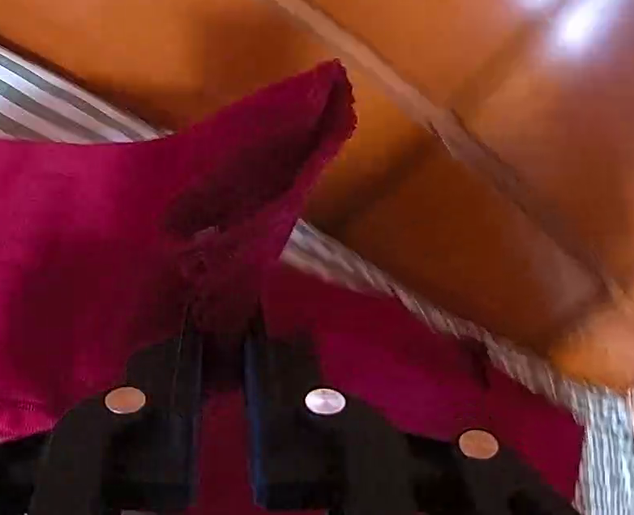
Operator: Is the point at (589, 137) or is the point at (43, 57) the farther one from the camera?
Robot: the point at (589, 137)
Operator: Which sits in front relative to the camera, the point at (177, 382) or the point at (403, 114)?
Robot: the point at (177, 382)
Operator: Depth comparison between the point at (11, 466) and the point at (601, 108): which is farther?
Robot: the point at (601, 108)
Operator: What depth does the camera see the point at (631, 127) at, in centimetres?
Robot: 43.4 centimeters
Operator: How far apart are the point at (403, 114) and the point at (631, 127) in real space, point to point, in centimetres?
Robot: 25.9 centimeters
